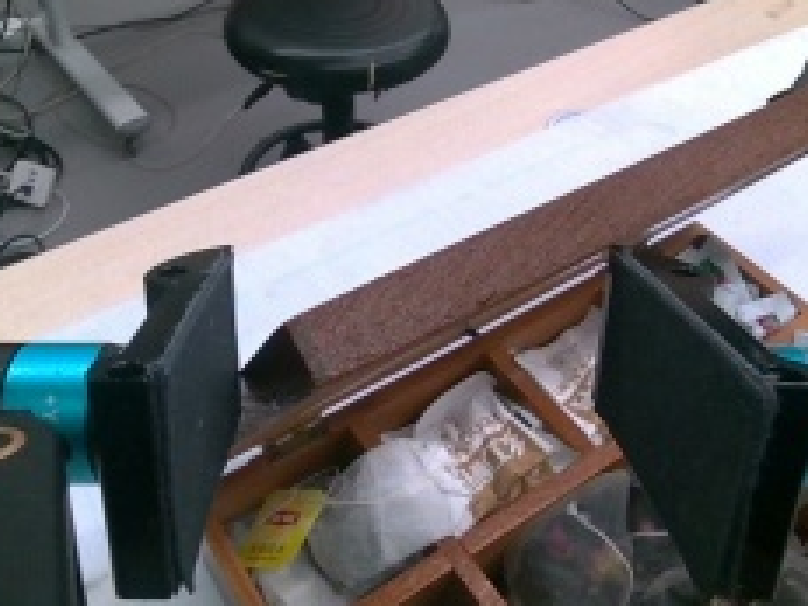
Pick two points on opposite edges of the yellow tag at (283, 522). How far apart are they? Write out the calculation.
True size ≈ 2.8 cm
Endpoints: (258, 568), (301, 491)
Apparent size = √((301 - 258)² + (568 - 491)²) = 88 px
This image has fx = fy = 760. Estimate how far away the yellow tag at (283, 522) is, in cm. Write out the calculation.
Depth = focal length · true size / apparent size = 760 · 2.8 / 88 = 24.2 cm
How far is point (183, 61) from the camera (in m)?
1.76
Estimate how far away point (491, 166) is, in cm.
45.6
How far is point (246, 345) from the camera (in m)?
0.36
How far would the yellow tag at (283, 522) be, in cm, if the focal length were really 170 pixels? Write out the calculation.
Depth = focal length · true size / apparent size = 170 · 2.8 / 88 = 5.4 cm
